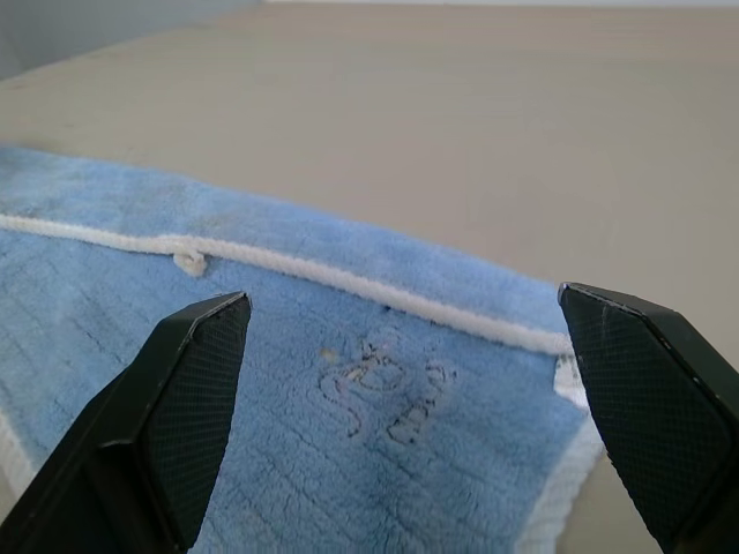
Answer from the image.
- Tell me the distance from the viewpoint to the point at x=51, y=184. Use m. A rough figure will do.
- The depth is 0.32 metres.
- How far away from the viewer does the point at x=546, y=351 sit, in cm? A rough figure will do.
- 15 centimetres or so.
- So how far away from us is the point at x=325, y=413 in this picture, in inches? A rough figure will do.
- I'd estimate 6 inches.
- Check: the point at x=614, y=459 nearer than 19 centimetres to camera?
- Yes
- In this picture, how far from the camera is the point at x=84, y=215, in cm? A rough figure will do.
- About 28 centimetres.
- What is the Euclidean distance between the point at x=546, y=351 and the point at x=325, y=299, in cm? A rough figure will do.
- Close to 9 centimetres.
